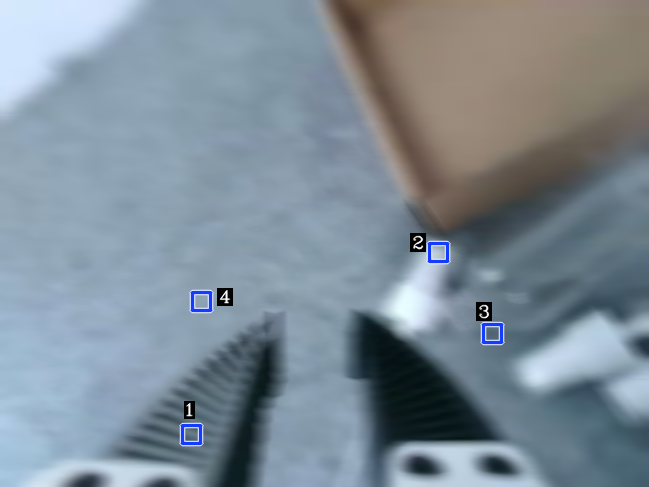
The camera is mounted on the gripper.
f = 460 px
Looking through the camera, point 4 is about twenty-five centimetres away.
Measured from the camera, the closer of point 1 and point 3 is point 1.
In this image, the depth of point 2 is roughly twenty-one centimetres.
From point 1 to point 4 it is eighteen centimetres.
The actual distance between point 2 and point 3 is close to four centimetres.
